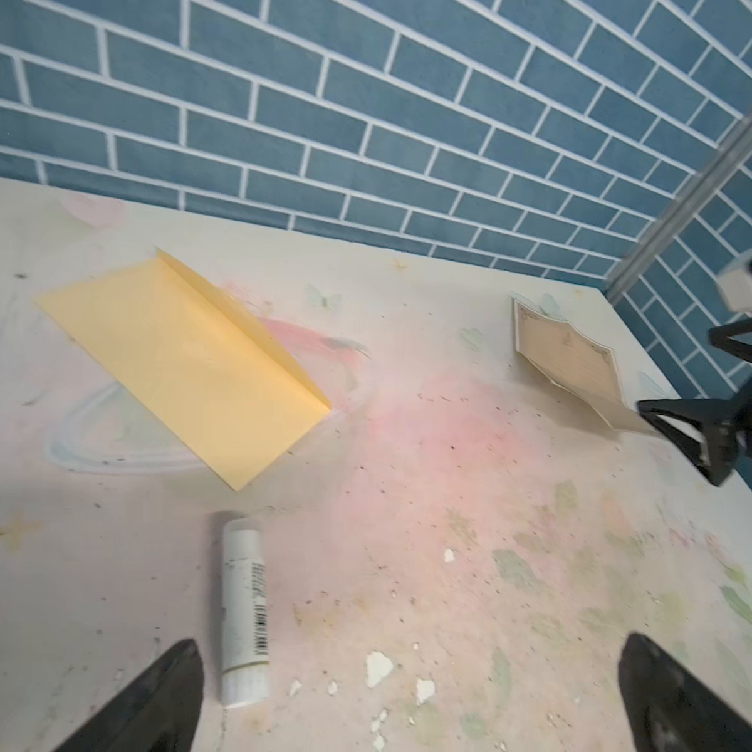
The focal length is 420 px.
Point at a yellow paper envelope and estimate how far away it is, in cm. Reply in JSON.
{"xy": [175, 338], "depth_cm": 36.6}
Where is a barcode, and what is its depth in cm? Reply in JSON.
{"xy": [258, 609], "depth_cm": 25.3}
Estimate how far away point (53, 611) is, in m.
0.233
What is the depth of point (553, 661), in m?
0.336
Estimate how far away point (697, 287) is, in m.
0.727
